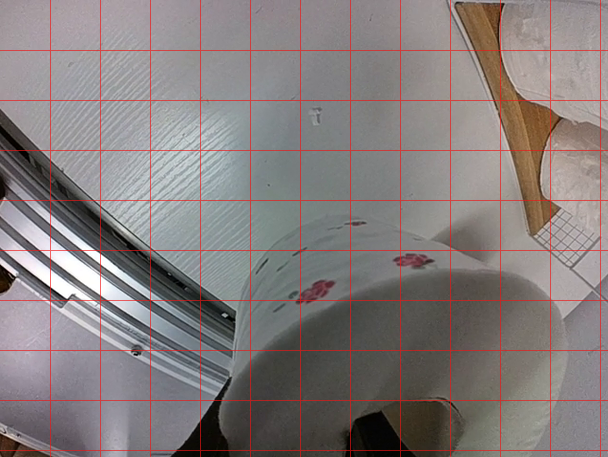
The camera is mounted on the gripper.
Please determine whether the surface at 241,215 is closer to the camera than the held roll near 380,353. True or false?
False.
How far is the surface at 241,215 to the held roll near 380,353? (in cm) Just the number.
19.5
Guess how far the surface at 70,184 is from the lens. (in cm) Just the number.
19.3
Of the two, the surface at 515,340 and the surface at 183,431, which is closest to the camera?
surface at 515,340
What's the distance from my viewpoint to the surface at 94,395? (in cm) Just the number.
30.9
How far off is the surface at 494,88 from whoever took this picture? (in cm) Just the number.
22.1
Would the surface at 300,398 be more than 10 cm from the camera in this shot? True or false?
False.
